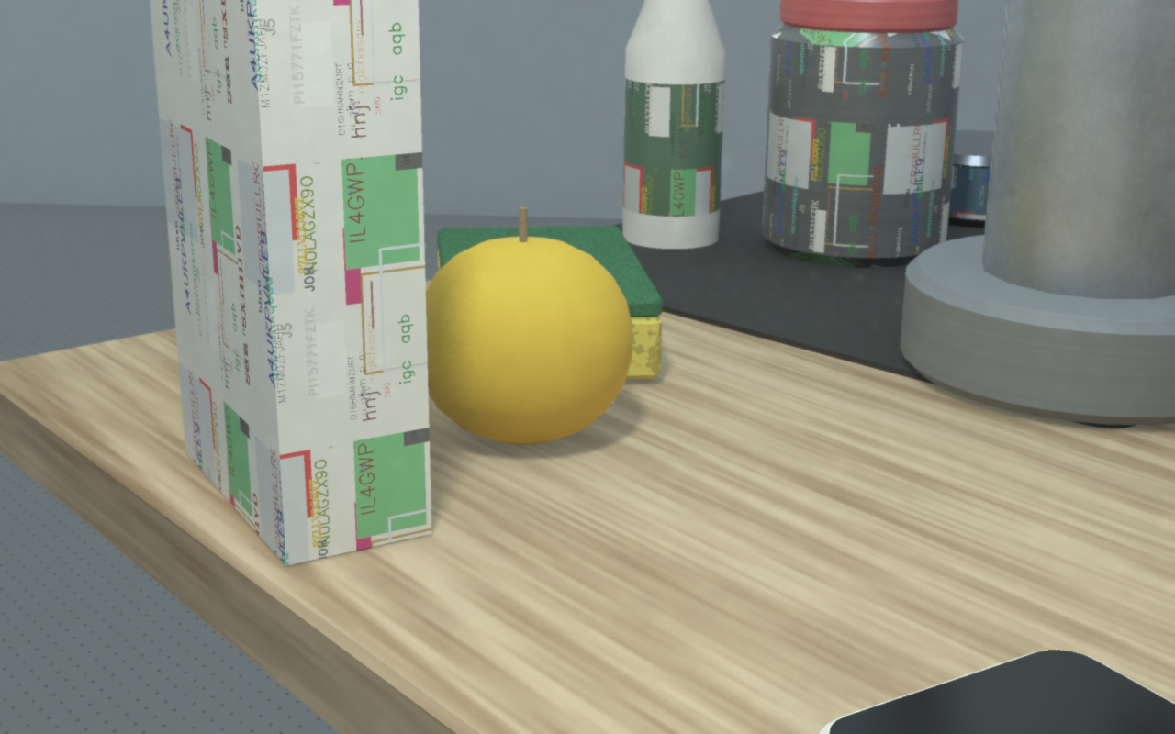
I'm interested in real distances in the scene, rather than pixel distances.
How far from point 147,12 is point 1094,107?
360.4cm

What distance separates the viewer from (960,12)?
3.608m

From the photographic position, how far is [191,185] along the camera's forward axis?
40.8cm

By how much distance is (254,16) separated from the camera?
342mm

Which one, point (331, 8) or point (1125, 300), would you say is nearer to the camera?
point (331, 8)

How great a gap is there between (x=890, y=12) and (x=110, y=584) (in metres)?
1.497

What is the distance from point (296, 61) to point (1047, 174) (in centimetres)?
25.7

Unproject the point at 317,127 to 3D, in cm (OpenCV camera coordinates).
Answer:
(-6.3, -5.6, 35.7)

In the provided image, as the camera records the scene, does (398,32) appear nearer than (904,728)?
No

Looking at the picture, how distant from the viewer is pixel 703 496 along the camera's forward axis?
431 millimetres

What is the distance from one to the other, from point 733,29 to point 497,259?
131.17 inches

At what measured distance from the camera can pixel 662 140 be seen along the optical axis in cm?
68.3

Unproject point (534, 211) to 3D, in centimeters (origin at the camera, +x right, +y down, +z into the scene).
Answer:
(-13.3, -39.2, 384.3)

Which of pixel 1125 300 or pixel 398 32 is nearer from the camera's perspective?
pixel 398 32

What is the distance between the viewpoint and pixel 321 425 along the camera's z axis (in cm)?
37.9

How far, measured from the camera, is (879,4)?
0.630 meters

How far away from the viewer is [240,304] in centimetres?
38.5
